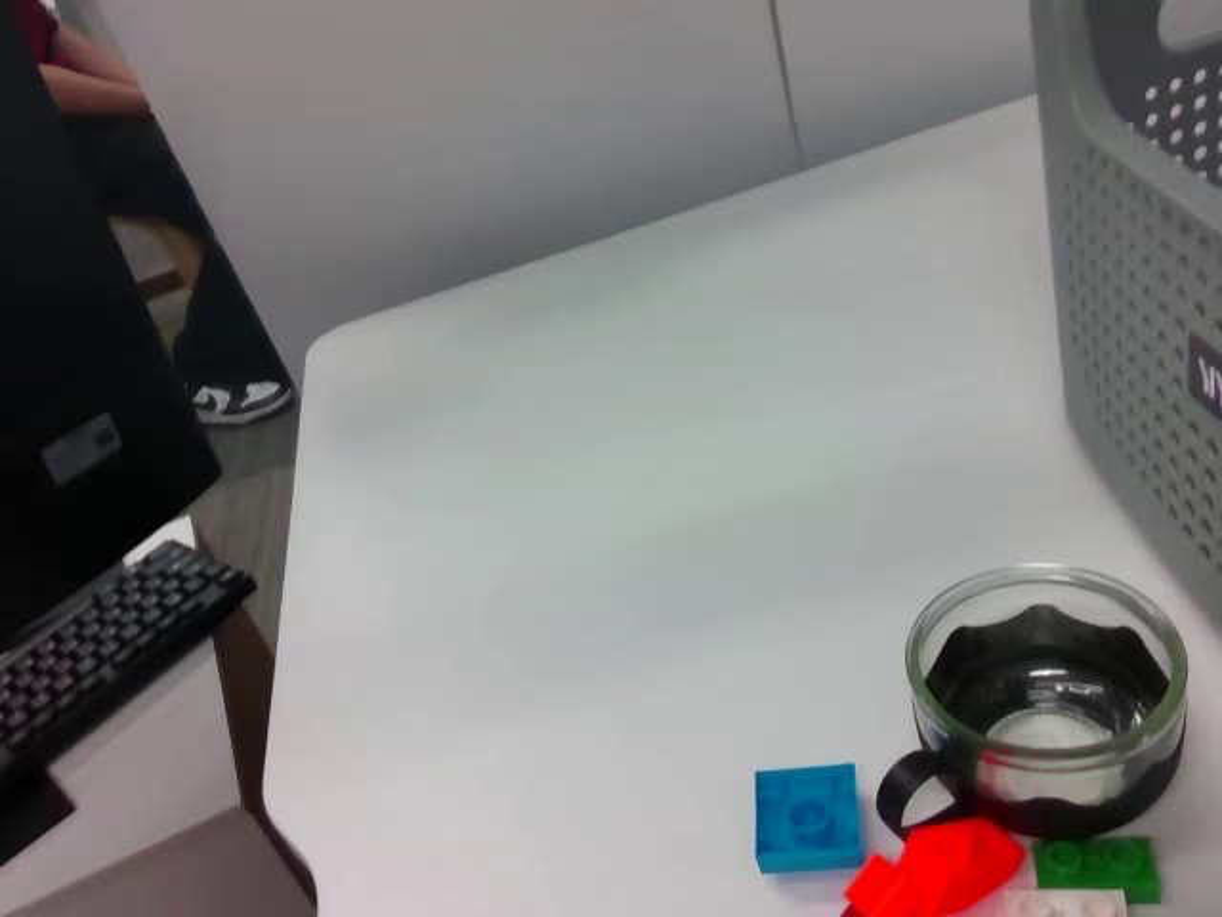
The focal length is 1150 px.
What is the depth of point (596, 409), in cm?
58.3
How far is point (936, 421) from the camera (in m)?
0.505
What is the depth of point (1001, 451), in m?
0.479
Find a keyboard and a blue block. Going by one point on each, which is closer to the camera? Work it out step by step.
Keyboard: at (96, 652), depth ≈ 82.7 cm
Blue block: at (806, 820), depth ≈ 35.5 cm
Depths: 35.5 < 82.7
Closer to the camera: blue block
